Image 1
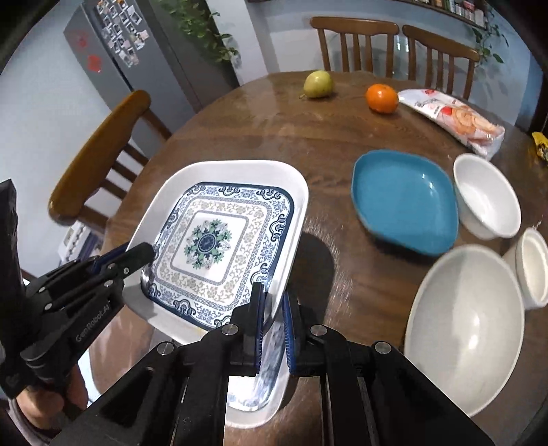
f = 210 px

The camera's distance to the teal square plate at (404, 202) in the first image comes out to 206 millimetres.
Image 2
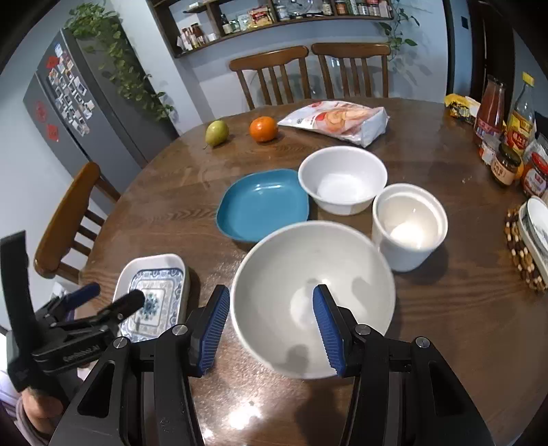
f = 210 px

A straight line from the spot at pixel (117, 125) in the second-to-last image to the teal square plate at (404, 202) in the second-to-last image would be 619 millimetres long.
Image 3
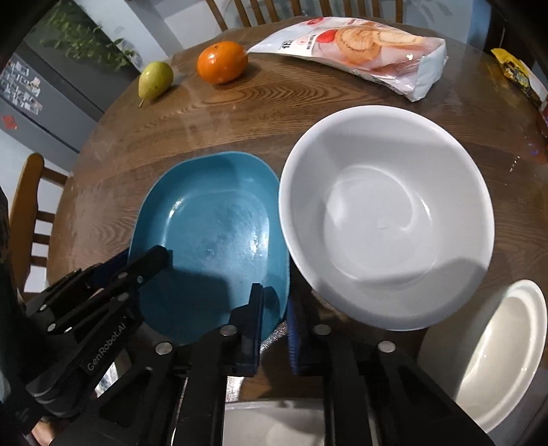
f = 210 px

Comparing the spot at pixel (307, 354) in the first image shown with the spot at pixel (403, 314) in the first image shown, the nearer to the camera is the spot at pixel (307, 354) in the first image shown.
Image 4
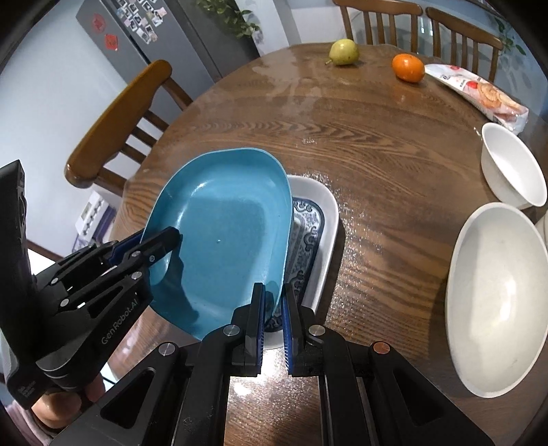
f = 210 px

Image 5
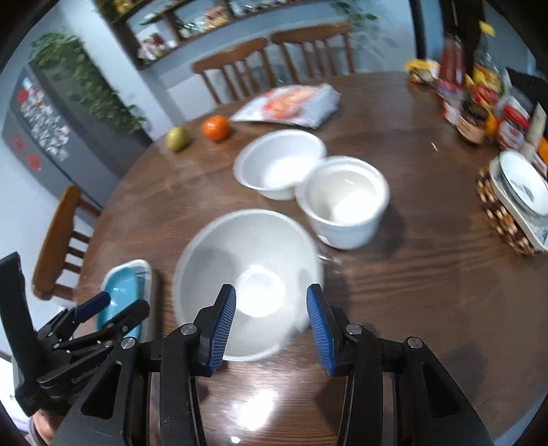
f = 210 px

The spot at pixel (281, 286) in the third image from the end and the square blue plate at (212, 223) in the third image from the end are 72 millimetres apart.
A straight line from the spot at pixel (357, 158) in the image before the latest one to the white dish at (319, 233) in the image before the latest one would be 101 millimetres long.
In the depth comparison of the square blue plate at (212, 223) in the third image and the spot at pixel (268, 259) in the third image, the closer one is the spot at pixel (268, 259) in the third image.
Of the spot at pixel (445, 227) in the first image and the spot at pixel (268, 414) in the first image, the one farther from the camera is the spot at pixel (445, 227) in the first image.
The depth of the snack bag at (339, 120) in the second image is 323 millimetres.
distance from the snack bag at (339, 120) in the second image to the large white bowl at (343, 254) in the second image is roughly 257 millimetres
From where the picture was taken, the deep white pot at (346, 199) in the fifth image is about 234 millimetres away.
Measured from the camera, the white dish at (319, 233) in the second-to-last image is 174 millimetres away.
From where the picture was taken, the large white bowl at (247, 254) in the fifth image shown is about 233 millimetres away.
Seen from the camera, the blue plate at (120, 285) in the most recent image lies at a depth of 281 millimetres.
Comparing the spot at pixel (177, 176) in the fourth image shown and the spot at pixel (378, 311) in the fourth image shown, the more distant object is the spot at pixel (177, 176) in the fourth image shown.
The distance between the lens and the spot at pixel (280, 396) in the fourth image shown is 136 millimetres.
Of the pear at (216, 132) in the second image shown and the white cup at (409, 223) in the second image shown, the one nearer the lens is the white cup.
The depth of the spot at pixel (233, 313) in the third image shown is 95 millimetres.
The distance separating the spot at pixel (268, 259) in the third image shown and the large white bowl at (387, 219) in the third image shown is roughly 80 millimetres.
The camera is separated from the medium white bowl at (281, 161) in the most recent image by 302 millimetres.
